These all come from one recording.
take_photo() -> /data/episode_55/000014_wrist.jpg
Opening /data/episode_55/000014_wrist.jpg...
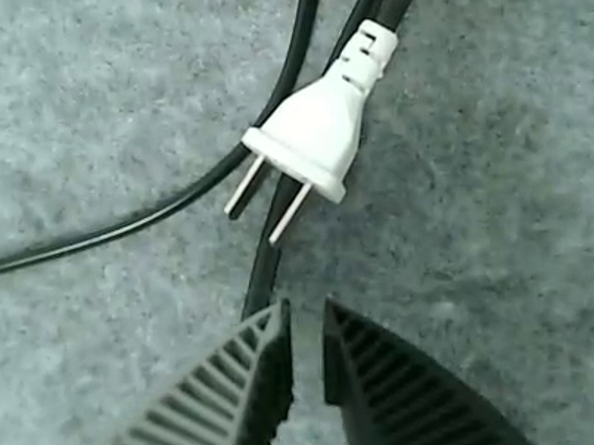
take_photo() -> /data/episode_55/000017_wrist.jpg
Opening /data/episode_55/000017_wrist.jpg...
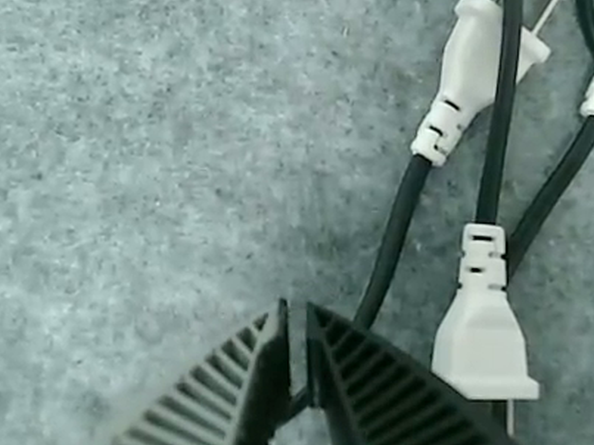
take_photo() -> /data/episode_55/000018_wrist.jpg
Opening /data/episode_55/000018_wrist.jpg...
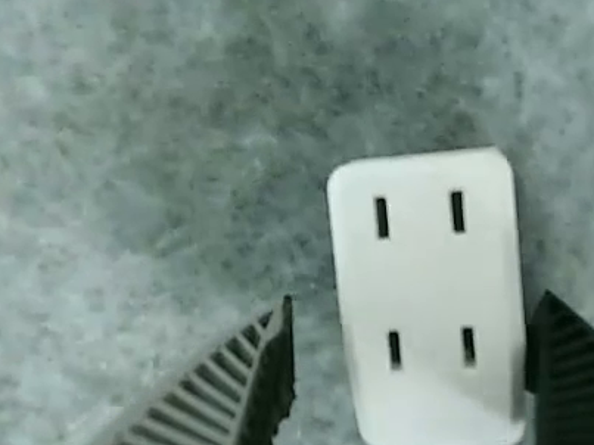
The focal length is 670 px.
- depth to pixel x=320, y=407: 12.0 cm.
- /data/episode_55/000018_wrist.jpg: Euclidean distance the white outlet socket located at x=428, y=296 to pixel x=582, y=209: 2.9 cm.
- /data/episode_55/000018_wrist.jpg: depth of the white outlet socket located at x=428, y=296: 10.1 cm.
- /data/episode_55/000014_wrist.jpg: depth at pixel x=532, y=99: 13.2 cm.
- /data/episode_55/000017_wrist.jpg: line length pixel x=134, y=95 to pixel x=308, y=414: 7.4 cm.
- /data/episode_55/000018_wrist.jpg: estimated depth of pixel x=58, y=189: 11.7 cm.
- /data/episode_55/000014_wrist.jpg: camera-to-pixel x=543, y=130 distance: 13.2 cm.
